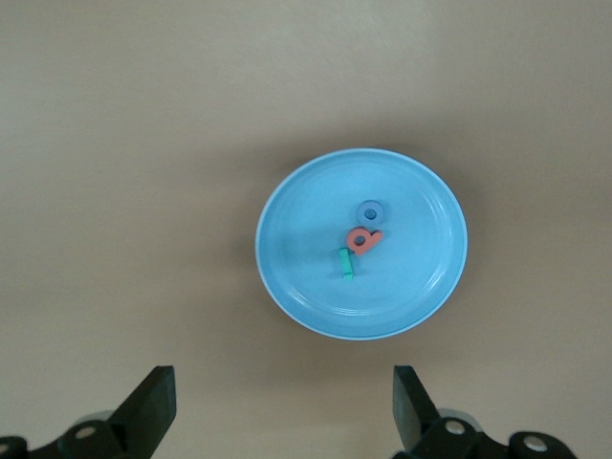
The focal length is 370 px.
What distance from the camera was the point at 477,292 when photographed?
0.384 meters

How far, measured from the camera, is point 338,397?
1.452 ft

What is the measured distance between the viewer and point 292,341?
41.8 cm

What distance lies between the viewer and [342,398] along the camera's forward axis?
443mm

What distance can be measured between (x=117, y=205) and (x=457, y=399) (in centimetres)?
43.6

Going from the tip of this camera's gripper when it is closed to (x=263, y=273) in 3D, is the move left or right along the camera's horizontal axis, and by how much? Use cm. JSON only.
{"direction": "left", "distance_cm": 3.3}

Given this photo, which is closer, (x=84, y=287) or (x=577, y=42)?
(x=577, y=42)

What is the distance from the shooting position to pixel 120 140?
346 millimetres

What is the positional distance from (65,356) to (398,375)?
1.488 ft

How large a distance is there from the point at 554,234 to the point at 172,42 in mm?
394

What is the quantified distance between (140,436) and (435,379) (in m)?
0.381

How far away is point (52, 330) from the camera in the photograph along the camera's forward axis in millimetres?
429

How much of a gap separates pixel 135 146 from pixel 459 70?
0.978ft

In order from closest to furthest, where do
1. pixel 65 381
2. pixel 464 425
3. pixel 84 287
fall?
pixel 464 425 < pixel 84 287 < pixel 65 381

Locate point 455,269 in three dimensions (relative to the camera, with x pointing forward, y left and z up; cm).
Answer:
(35.3, -14.0, -3.4)

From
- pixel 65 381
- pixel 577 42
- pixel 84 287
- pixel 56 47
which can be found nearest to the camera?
pixel 577 42

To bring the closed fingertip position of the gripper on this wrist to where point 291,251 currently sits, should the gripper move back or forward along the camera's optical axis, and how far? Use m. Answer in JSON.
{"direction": "forward", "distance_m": 0.202}

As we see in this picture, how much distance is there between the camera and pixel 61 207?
37.3cm

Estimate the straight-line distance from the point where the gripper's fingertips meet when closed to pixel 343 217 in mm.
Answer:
211

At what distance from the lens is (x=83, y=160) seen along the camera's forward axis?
1.162ft

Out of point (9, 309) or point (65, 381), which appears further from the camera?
point (65, 381)

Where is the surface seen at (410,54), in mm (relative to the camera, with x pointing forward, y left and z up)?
(308, -85, 150)

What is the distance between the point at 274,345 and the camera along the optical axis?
0.420m

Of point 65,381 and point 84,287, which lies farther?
point 65,381

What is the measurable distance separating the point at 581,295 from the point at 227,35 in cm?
42.5

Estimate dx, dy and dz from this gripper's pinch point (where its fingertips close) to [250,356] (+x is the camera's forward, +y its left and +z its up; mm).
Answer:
(263, 58, -79)

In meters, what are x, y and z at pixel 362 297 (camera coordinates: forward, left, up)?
(0.384, -0.056, -0.066)
